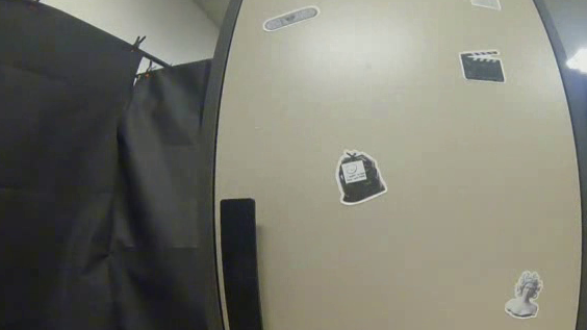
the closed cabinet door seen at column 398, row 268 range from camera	273 mm.
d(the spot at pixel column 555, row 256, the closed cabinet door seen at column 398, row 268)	160 mm.
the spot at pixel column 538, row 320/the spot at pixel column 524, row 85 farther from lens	The spot at pixel column 524, row 85.
